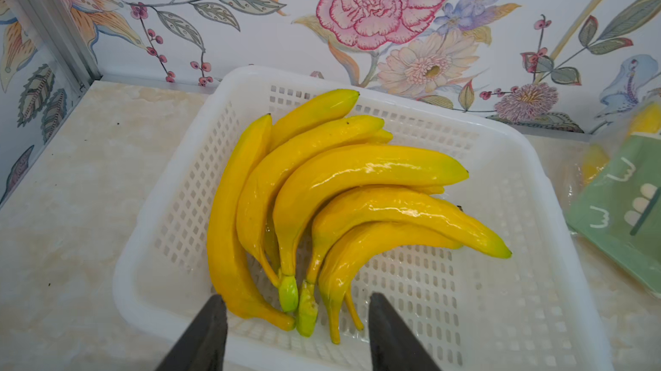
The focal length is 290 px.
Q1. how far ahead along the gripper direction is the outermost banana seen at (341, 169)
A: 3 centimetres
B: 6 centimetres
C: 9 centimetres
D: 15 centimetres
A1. D

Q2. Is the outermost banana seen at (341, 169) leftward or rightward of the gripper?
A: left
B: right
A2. B

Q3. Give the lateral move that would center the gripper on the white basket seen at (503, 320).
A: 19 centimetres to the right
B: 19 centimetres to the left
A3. A

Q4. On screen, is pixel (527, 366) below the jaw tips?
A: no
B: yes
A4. B

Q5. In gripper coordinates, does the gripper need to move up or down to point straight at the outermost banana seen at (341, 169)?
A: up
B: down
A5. B

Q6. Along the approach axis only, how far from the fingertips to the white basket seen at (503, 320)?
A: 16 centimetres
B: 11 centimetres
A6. B

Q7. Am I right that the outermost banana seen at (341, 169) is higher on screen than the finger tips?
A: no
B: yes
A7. B

